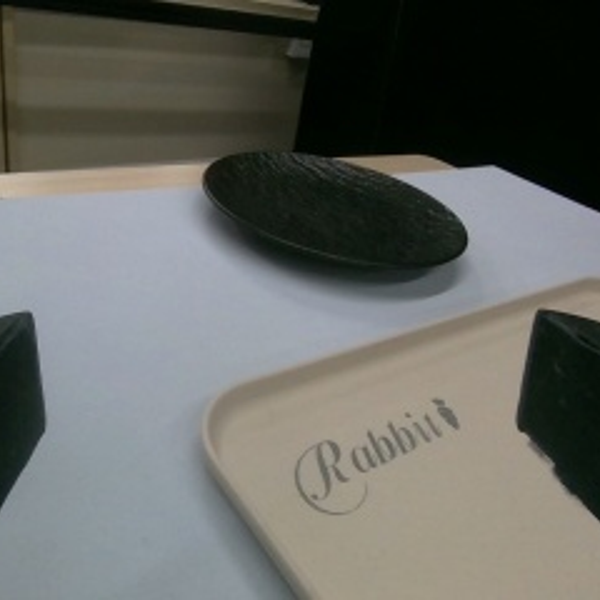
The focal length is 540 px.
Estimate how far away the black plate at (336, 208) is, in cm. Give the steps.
Real size ≈ 20.3 cm
Edges: (203, 187), (466, 235)
Apparent size = √((466 - 203)² + (235 - 187)²) = 267 px
Distance from the camera = focal length × real size / apparent size = 540 × 20.3 / 267 = 41.1 cm
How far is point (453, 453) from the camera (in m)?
0.24
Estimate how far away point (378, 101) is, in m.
1.54
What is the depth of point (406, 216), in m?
0.45
